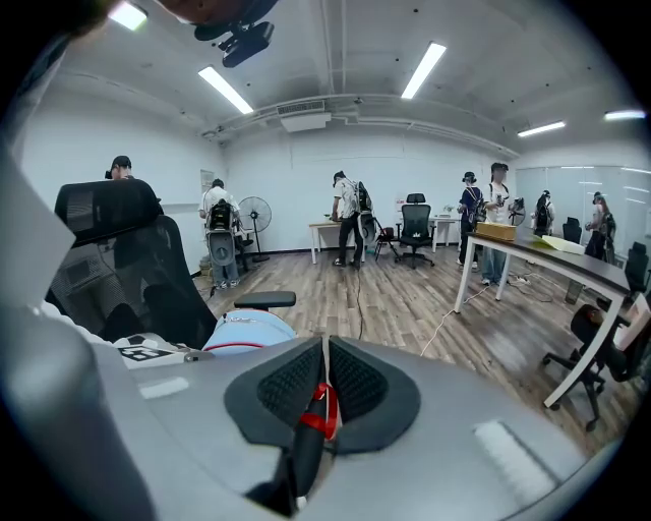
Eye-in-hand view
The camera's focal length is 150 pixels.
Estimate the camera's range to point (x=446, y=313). about 4.0 feet
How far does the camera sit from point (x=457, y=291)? about 5.0 feet
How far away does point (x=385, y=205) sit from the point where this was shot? about 11.1 feet
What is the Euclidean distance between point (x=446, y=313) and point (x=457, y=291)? about 1.9 feet
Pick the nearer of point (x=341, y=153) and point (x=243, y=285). point (x=243, y=285)
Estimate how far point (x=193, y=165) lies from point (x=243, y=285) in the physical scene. about 9.1 feet
